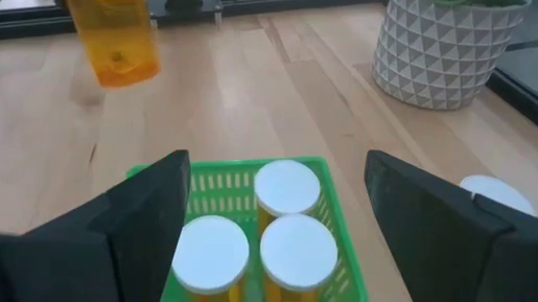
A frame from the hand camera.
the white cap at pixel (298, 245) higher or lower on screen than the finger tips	lower
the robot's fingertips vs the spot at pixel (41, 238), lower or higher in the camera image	higher
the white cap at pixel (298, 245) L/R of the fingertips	right
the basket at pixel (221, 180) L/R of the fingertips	left
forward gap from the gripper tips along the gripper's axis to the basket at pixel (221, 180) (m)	0.14
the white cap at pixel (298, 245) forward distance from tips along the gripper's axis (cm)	6
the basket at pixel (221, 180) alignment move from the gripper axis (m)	left by 0.03 and down by 0.09
